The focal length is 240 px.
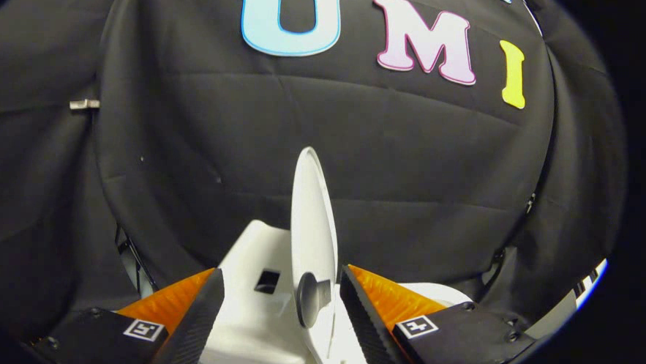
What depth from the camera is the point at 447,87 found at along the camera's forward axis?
63.3cm

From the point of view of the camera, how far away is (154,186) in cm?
69.0

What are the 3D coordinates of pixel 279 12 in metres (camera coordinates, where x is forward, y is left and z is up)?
(0.516, 0.098, 0.557)

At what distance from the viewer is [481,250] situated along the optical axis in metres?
0.902

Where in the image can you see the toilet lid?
(312, 217)

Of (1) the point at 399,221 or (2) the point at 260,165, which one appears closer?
(2) the point at 260,165

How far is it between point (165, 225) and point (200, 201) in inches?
8.95

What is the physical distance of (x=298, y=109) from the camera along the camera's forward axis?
0.630 m

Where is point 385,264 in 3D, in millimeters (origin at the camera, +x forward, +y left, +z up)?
(859, -253, -360)

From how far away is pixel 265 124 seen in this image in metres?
0.635

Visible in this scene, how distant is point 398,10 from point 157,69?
78.8 cm

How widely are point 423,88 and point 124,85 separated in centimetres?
96.4

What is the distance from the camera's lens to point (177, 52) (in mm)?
519

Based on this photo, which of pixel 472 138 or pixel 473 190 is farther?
pixel 473 190

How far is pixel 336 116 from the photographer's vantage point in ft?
2.119

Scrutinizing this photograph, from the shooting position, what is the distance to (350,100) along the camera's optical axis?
0.633m

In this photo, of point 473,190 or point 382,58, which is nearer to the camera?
point 382,58

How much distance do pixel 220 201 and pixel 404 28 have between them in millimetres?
862
